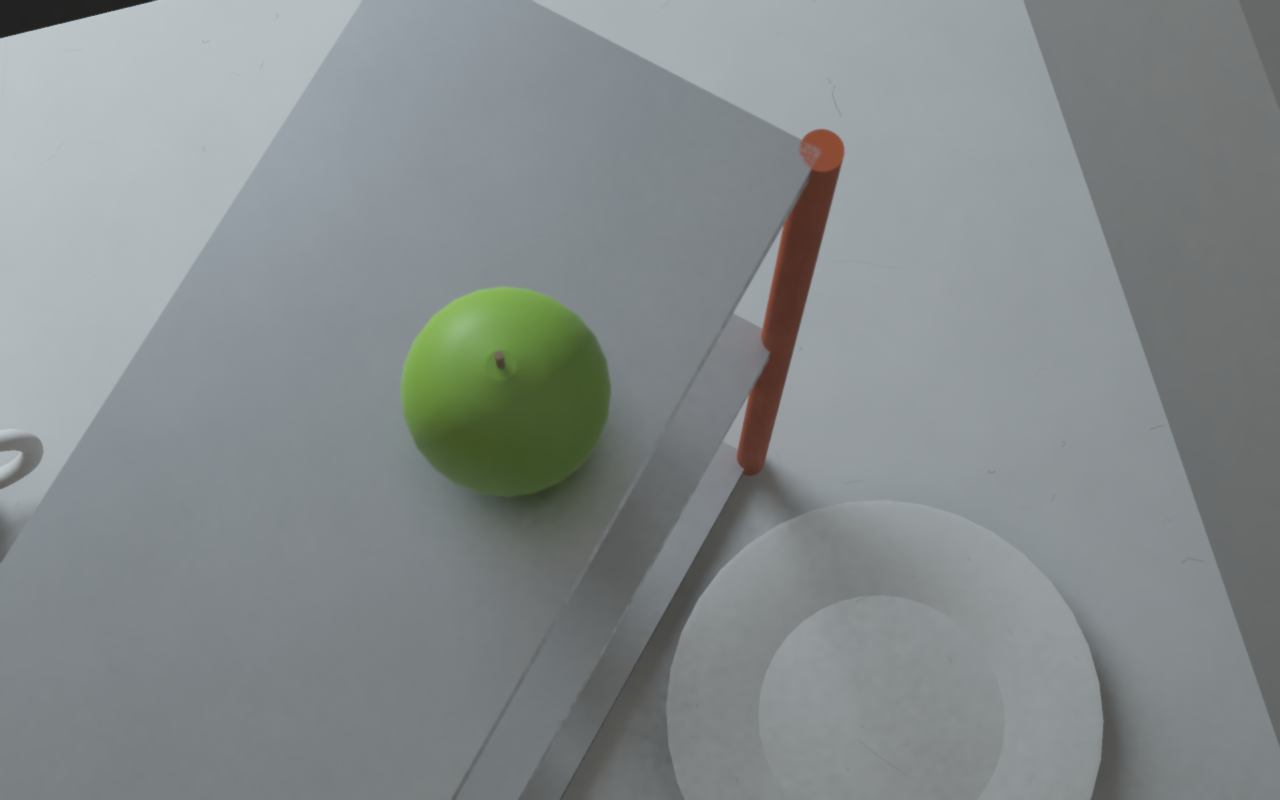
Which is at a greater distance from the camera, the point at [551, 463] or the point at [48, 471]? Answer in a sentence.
Between the point at [551, 463] and the point at [48, 471], the more distant from the lens is the point at [48, 471].
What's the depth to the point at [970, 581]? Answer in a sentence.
The range from the camera to the point at [970, 581] is 107.1 centimetres.
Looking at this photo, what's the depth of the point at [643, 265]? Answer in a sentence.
In camera coordinates, the point at [643, 265] has a depth of 68.4 centimetres.
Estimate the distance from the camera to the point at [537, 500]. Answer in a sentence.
The range from the camera to the point at [537, 500] is 66.4 centimetres.
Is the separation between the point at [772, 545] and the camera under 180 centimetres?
Yes.
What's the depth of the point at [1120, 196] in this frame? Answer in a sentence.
The photo places the point at [1120, 196] at a depth of 108.6 centimetres.
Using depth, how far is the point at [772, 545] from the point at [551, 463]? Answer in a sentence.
Going straight from the point at [772, 545] to the point at [551, 463] covers 45.5 centimetres.
